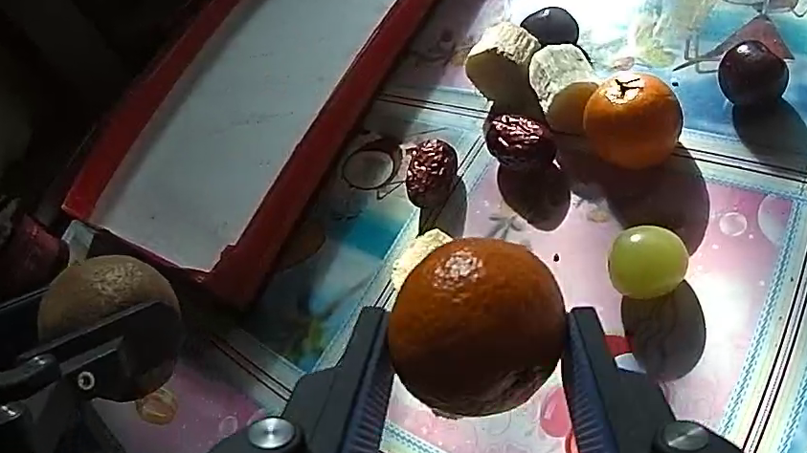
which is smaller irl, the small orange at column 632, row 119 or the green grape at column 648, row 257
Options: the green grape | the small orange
the green grape
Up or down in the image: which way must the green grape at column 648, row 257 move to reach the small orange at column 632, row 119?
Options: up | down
up
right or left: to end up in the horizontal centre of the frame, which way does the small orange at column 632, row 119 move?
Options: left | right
left
